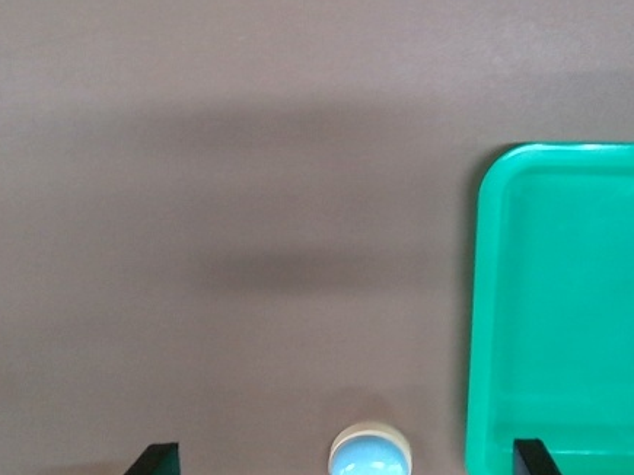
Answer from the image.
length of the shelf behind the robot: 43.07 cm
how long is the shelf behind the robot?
43.07 cm

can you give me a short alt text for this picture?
a wrist camera view looking down at a plain surface with a green tray on the right and a small round object with a light blue top at the bottom edge.

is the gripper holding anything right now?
no, there's nothing between its two dark fingertips.

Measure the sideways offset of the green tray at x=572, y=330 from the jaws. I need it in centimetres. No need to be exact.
right: 15 centimetres

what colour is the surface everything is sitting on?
it's a greyish brown.

